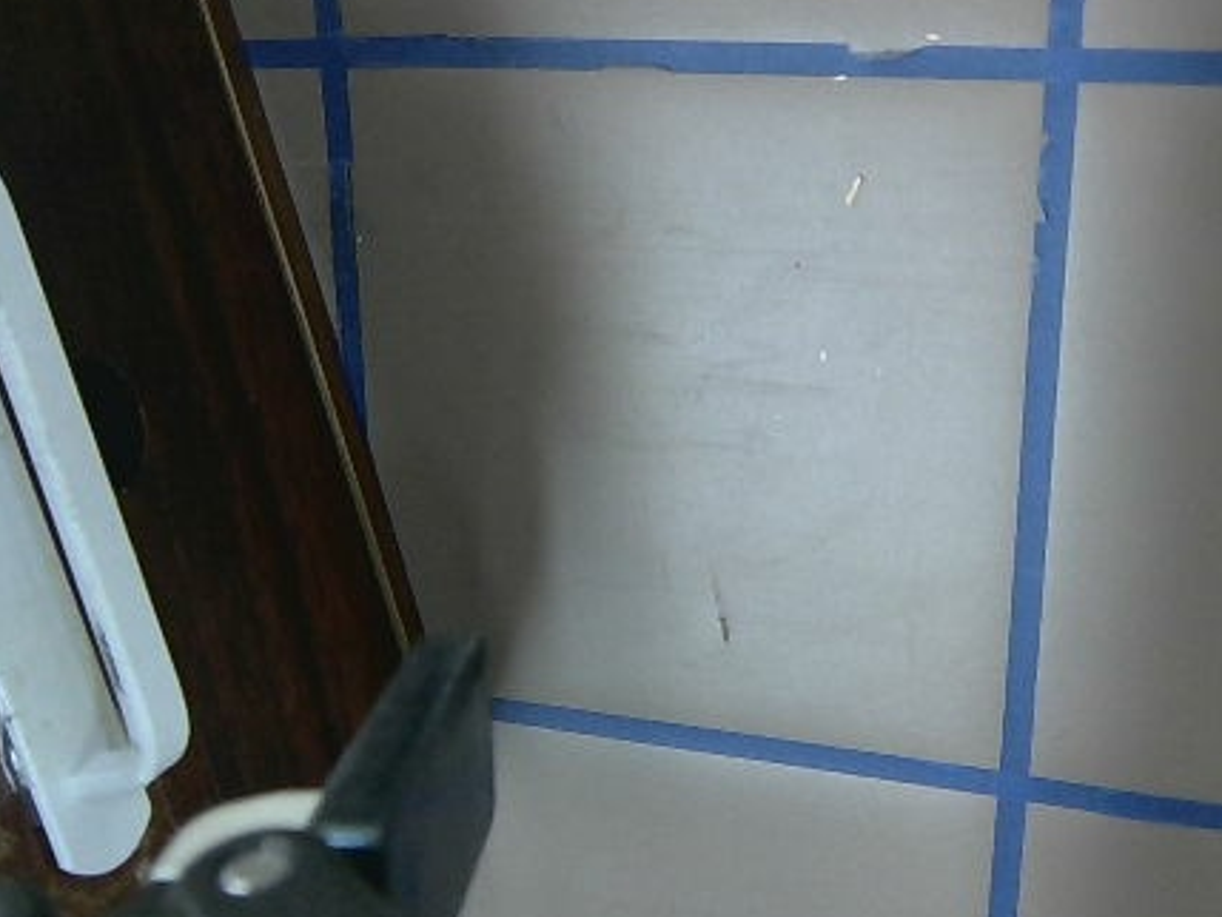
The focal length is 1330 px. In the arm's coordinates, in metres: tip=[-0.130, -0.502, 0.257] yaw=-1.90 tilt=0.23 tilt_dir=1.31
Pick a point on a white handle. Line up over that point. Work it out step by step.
White handle: pixel (92, 736)
Where the gripper would land: (1041, 283)
Error right in the picture ≈ -0.215 m
Error up in the picture ≈ -0.089 m
Picture right, in the arm's axes = (cos(yaw), sin(yaw)) = (cos(-1.90), sin(-1.90)) = (-0.323, -0.946)
Picture up, in the arm's axes = (-sin(yaw), cos(yaw)) = (0.946, -0.323)
Move = error right · picture right + error up · picture up = -0.215 · (-0.323, -0.946) + (-0.089) · (0.946, -0.323) = (-0.015, 0.232) m
Goal = tip + move = (-0.130, -0.502) + (-0.015, 0.232) = (-0.145, -0.270) m
Distance to move = √((-0.015)² + 0.232²) = 0.232 m
Lined up before moving (within 0.02 m)? 0.232 ≥ 0.02, so no
